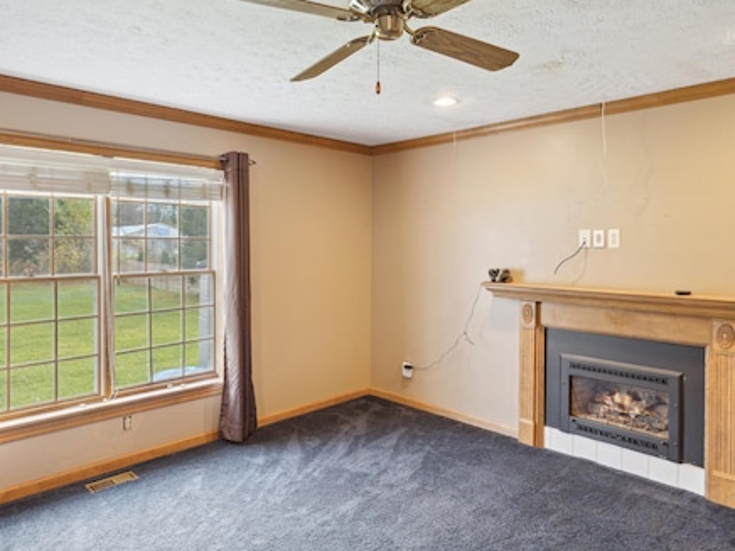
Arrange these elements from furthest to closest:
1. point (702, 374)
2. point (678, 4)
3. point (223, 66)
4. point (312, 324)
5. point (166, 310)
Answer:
point (312, 324), point (166, 310), point (702, 374), point (223, 66), point (678, 4)

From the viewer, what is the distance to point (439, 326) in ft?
15.3

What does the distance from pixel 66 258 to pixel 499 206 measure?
10.1 feet

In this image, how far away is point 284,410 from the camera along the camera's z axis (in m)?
4.54

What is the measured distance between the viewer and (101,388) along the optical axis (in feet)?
11.7

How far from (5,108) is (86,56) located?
2.44 feet

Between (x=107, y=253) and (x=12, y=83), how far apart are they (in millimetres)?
1139

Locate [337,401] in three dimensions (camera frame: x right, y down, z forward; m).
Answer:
(-0.27, 1.15, 4.94)

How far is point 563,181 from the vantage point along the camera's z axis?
3813mm

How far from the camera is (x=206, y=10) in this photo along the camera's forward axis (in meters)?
2.07

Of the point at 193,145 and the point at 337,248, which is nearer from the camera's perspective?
the point at 193,145

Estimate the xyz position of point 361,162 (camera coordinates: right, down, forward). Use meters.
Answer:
(-0.06, -1.07, 5.00)

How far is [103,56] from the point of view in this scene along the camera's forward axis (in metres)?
2.59

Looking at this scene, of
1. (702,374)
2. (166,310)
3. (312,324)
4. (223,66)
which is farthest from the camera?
(312,324)

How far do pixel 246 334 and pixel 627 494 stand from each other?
2.69 m

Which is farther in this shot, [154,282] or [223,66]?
[154,282]

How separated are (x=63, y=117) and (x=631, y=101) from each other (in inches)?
140

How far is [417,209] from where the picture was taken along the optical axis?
476 cm

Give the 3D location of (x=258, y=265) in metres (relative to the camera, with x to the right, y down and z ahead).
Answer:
(-0.87, -0.09, 4.27)

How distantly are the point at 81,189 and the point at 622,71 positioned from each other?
128 inches

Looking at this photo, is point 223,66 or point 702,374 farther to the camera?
point 702,374

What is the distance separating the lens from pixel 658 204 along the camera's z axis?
3.40m

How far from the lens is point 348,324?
5009 millimetres
